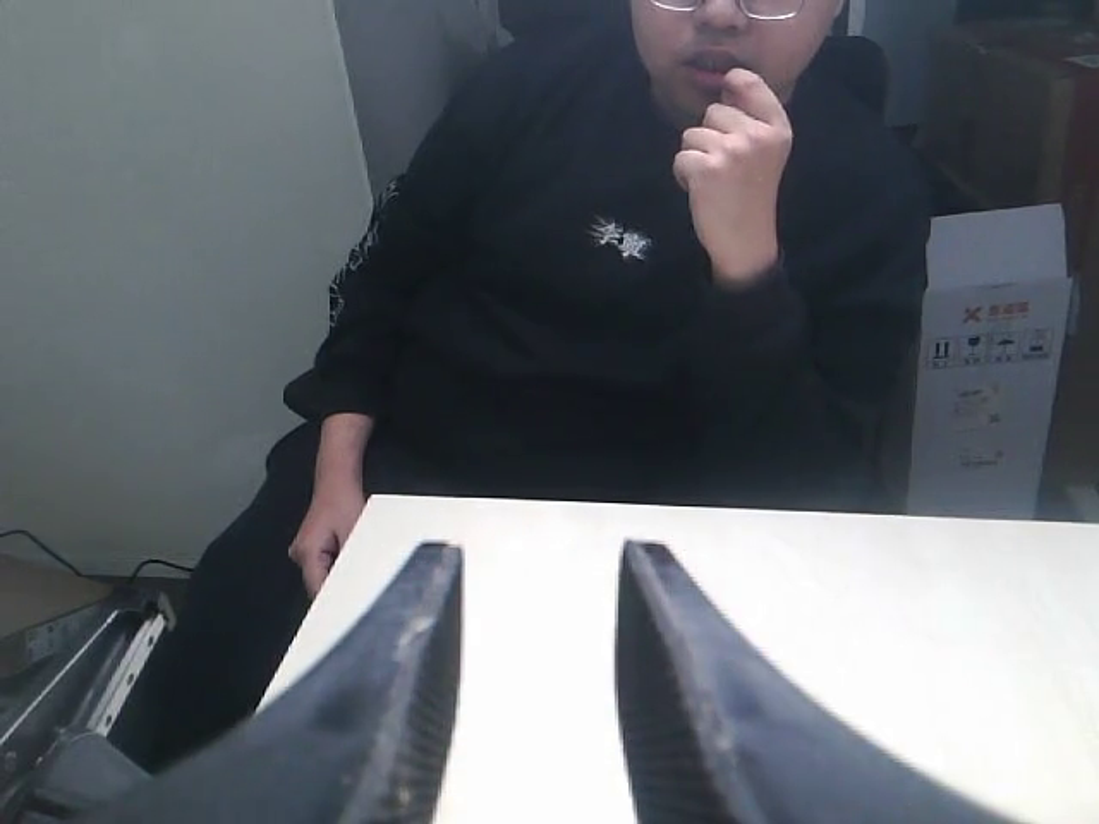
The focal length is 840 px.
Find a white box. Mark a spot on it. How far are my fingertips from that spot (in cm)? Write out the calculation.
Where the fingertips would meet: at (543, 600), depth ≈ 12.0 cm
White box: at (998, 270), depth ≈ 132.6 cm
Ahead = object depth − fingertip depth = 132.6 − 12.0 = 120.6 cm
Right of the fingertips ≈ 70.1 cm
Down from the fingertips ≈ -19.5 cm
Distance = √(ahead² + right² + down²) = √(120.6² + 70.1² + (-19.5)²) = 140.8 cm
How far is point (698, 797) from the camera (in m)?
0.07
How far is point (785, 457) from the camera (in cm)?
78.5
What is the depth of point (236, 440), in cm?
139.7
